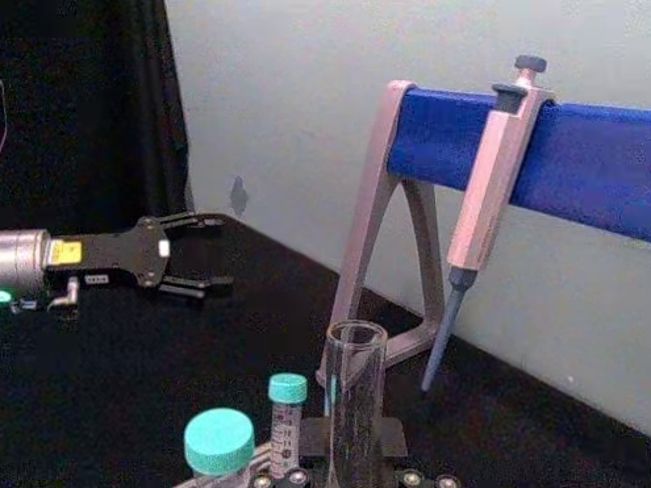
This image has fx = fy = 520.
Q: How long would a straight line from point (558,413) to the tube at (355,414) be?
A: 38.4 cm
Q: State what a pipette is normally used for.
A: Measuring and transferring small amounts of liquid.
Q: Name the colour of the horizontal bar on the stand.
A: The horizontal bar is blue.
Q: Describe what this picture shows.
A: A pipette hangs on a stand with a blue bar above a black surface, with a clear glass tube and two teal-capped containers in front and a robotic gripper on the left.
